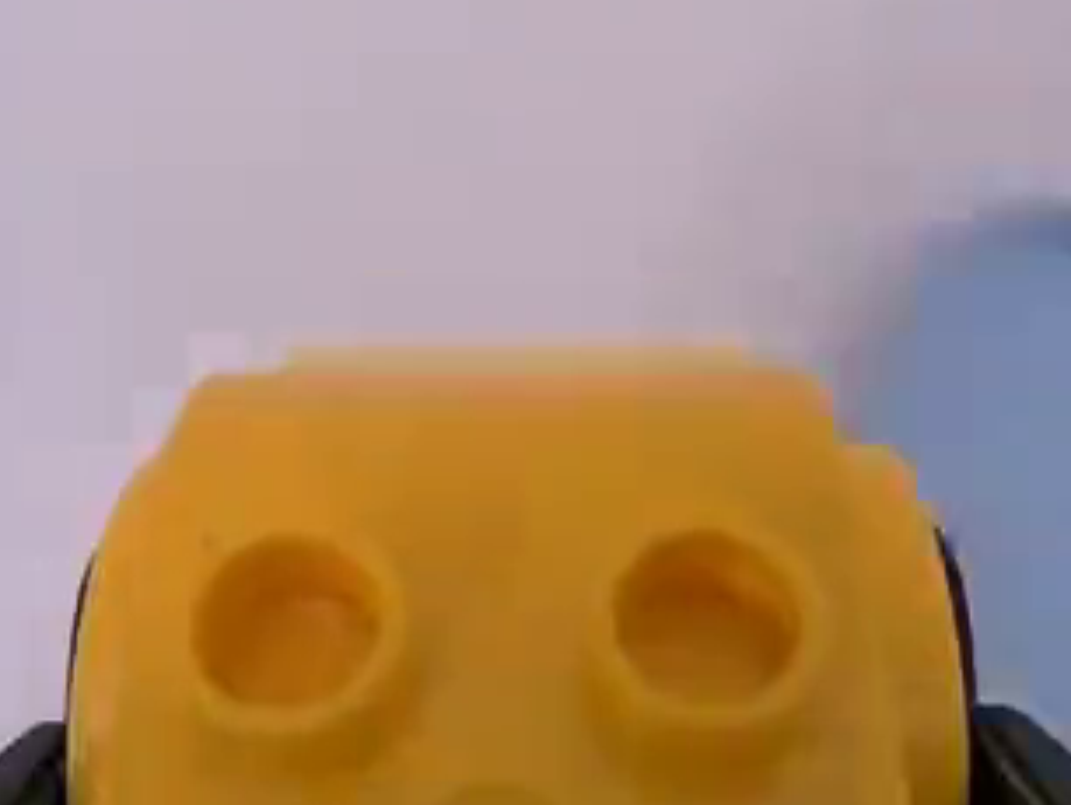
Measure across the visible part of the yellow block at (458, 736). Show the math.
True size: about 5.0 cm
Edges: (71, 736), (964, 736)
Apparent size = 964 - 71 = 893 px
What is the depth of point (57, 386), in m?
0.210
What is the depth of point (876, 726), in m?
0.069
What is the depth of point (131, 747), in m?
0.069
